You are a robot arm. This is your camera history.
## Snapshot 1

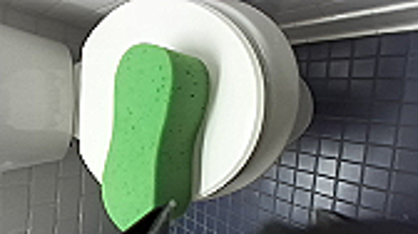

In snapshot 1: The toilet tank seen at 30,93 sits 52 centimetres from the camera.
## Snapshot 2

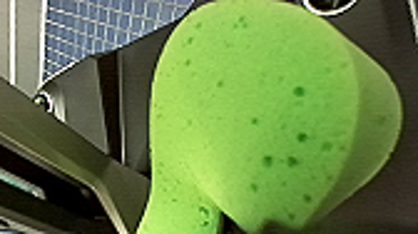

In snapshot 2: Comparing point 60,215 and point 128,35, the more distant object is point 128,35.
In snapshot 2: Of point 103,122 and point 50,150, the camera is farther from point 103,122.
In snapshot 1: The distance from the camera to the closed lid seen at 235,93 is 25 centimetres.
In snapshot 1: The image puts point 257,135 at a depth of 24 centimetres.
